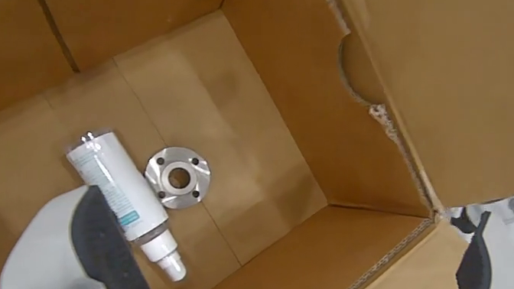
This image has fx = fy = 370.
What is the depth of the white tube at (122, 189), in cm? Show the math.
Actual size ≈ 14.2 cm
Endpoints: (84, 136), (184, 276)
Apparent size = sqrt((184 - 84)^2 + (276 - 136)^2) = 172 px
Depth = focal length * actual size / apparent size = 370 * 14.2 / 172 = 30.5 cm
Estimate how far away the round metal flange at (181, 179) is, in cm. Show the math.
Actual size ≈ 5.7 cm
Endpoints: (163, 149), (196, 203)
Apparent size = sqrt((196 - 163)^2 + (203 - 149)^2) = 63 px
Depth = focal length * actual size / apparent size = 370 * 5.7 / 63 = 33.5 cm
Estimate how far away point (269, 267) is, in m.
0.338
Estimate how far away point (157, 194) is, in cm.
32.6
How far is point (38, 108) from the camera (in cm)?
30.4
